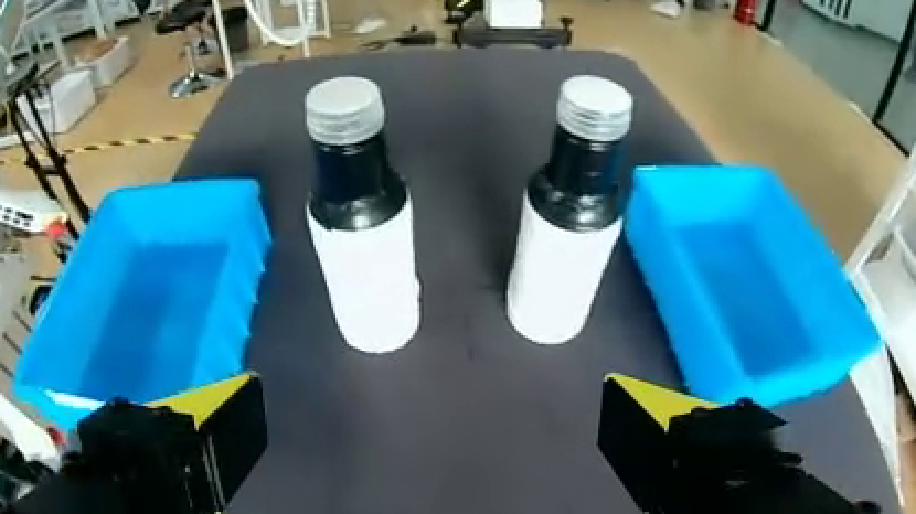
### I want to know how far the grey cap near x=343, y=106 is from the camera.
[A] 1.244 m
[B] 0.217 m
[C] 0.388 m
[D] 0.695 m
B

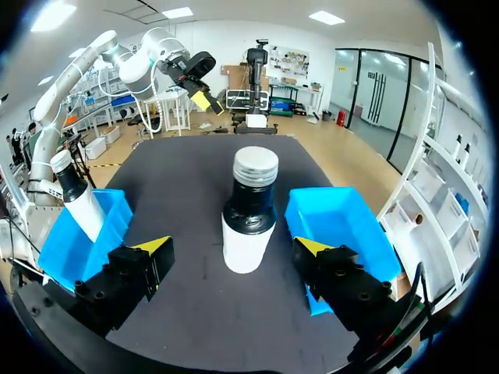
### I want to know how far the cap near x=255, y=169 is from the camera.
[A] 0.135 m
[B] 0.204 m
A

